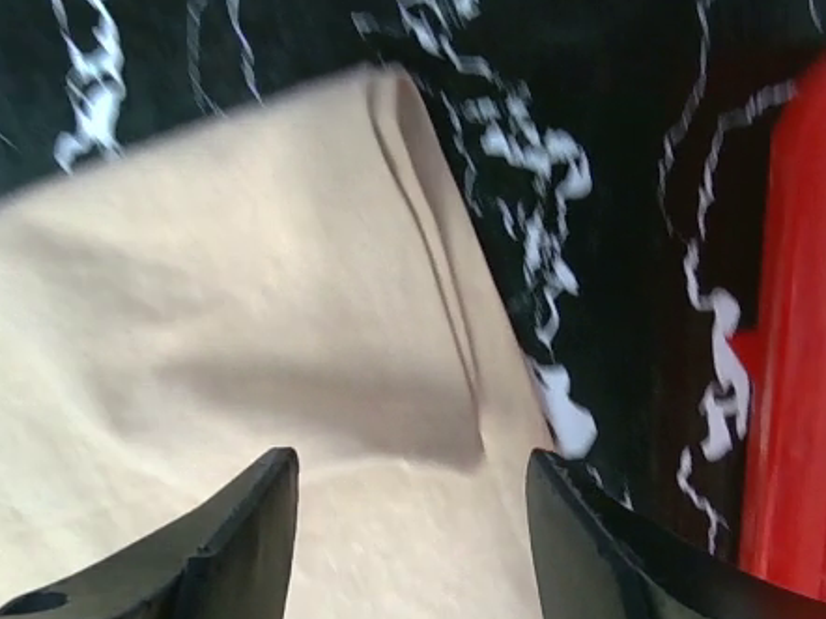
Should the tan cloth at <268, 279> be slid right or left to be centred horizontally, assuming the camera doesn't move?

right

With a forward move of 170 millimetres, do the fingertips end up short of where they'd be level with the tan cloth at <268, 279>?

no

